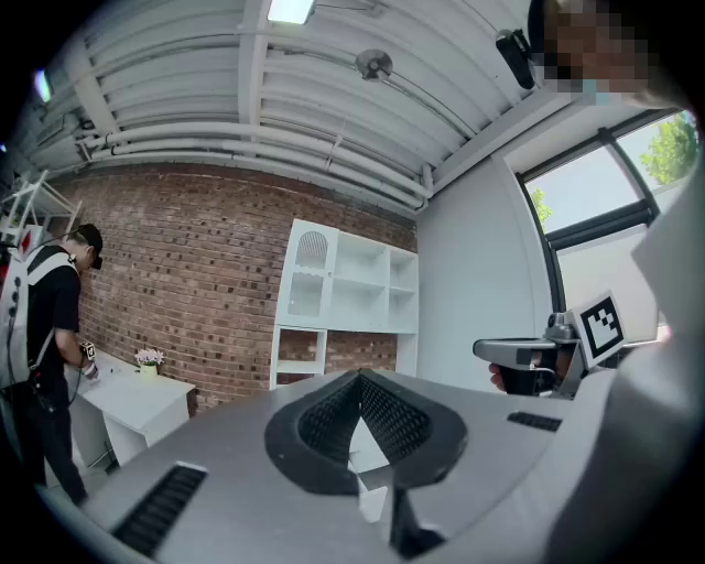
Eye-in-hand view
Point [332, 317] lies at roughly 4 feet from the camera.
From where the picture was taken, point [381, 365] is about 4 feet away.
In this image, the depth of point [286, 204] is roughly 4 feet.
